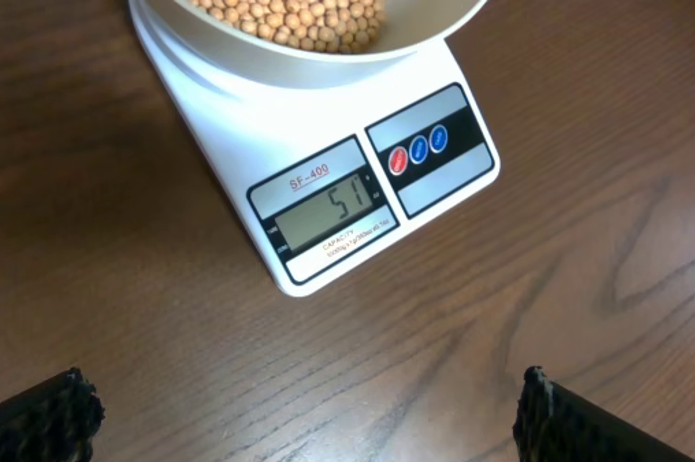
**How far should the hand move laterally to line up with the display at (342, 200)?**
right 1.7 cm

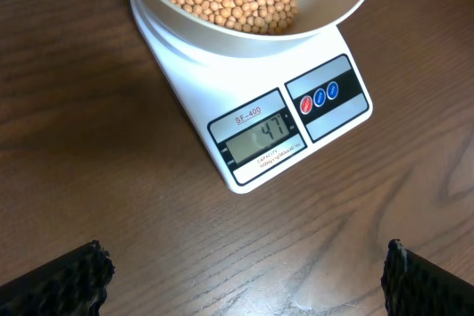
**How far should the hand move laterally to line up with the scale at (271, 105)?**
right 1.8 cm

